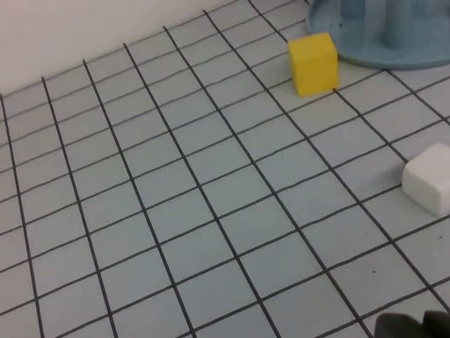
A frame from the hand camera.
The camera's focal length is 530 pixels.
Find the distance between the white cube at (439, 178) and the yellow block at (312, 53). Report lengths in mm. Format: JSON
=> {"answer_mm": 177}
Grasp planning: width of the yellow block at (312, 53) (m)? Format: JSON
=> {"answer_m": 0.041}
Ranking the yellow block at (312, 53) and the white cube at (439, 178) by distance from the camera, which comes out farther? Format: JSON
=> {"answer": "yellow block"}
